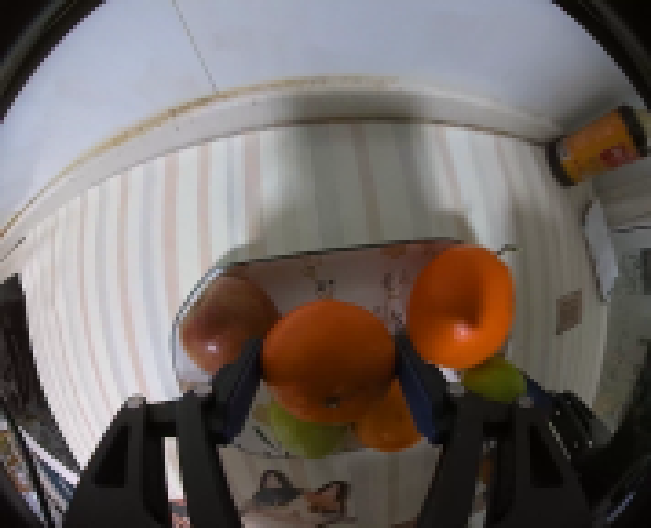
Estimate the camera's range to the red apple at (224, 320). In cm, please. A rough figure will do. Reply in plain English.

The camera sees the red apple at (224, 320) at a depth of 12 centimetres.

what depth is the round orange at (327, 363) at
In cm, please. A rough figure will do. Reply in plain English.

The round orange at (327, 363) has a depth from the camera of 9 centimetres.

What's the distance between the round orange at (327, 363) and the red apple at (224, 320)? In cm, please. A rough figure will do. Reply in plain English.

A string stretched from the round orange at (327, 363) to the red apple at (224, 320) would measure 6 centimetres.

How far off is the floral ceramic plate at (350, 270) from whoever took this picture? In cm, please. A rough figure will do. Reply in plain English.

Seen from the camera, the floral ceramic plate at (350, 270) lies at a depth of 18 centimetres.

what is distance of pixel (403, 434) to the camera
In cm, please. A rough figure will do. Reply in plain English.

The distance from the camera to pixel (403, 434) is 13 centimetres.

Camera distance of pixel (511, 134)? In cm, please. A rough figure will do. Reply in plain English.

The z-distance from the camera to pixel (511, 134) is 20 centimetres.

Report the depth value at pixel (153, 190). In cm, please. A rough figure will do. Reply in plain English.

The distance between the lens and pixel (153, 190) is 18 centimetres.

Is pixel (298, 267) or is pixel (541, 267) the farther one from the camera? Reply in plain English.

Of the two, pixel (298, 267) and pixel (541, 267), the farther is pixel (541, 267).

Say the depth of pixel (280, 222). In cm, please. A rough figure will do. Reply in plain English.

The distance from the camera to pixel (280, 222) is 19 centimetres.

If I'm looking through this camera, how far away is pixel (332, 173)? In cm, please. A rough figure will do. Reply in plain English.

The camera's distance to pixel (332, 173) comes out to 19 centimetres.

